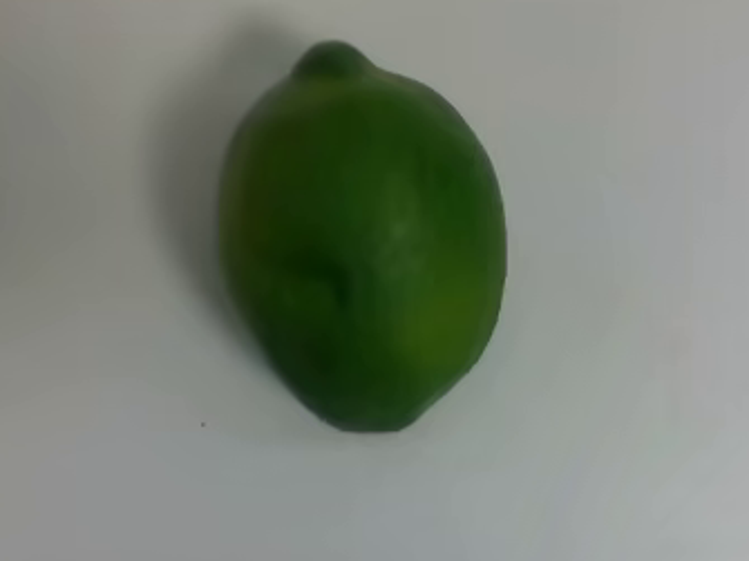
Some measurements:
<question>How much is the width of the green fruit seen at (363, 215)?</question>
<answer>7.4 cm</answer>
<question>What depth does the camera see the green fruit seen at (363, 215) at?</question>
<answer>28.6 cm</answer>
